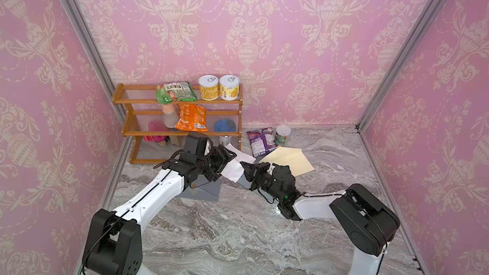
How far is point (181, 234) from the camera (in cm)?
88.6
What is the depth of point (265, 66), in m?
0.997
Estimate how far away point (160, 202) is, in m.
0.534
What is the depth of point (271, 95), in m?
1.113
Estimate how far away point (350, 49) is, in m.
0.941
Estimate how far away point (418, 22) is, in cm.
85.1
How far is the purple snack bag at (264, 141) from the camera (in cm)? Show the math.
Opposite edges: (251, 144), (276, 138)
Physical size ≈ 12.6 cm
Size in pixels = √((276 − 251)² + (144 − 138)²) = 26 px
Focal length ≈ 240 px
Depth = focal length × physical size ÷ size in pixels = 240 × 12.6 ÷ 26 = 116.3 cm
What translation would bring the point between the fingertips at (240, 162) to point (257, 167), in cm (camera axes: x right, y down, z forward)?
5.2, 1.1, -9.1
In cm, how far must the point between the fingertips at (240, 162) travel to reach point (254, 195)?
17.6
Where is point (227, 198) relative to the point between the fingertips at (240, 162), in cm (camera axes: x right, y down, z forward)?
-5.1, 14.9, 8.5
